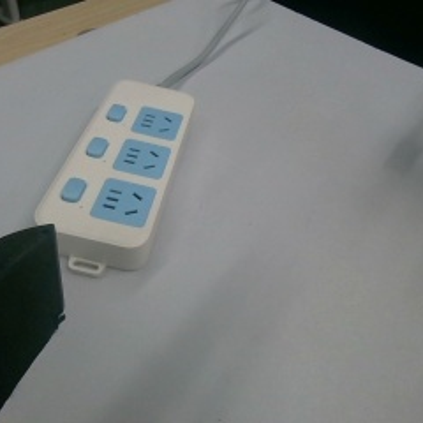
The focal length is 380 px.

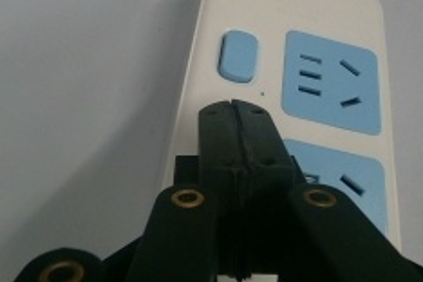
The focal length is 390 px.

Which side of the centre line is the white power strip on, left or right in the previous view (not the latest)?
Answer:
left
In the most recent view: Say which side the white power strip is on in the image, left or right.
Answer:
right
